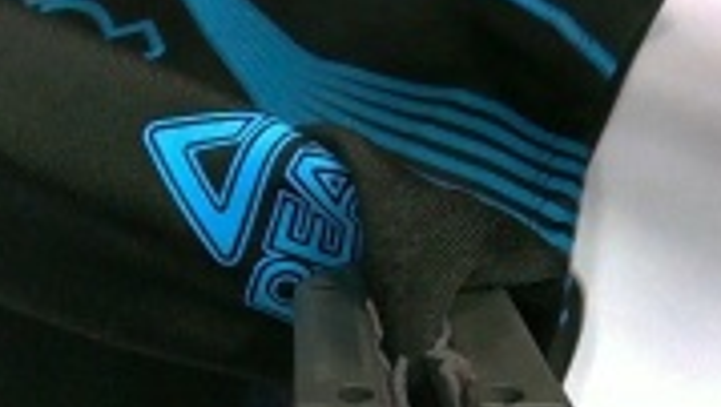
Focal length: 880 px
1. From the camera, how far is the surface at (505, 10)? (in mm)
Approximately 284 millimeters
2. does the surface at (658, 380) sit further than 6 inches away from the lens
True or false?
True
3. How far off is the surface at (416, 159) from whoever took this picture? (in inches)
Approximately 9.6 inches
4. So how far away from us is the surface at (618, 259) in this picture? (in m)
Approximately 0.250 meters
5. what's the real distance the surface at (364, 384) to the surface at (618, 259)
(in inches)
Approximately 7.1 inches
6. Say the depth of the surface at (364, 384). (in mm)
Approximately 85 millimeters
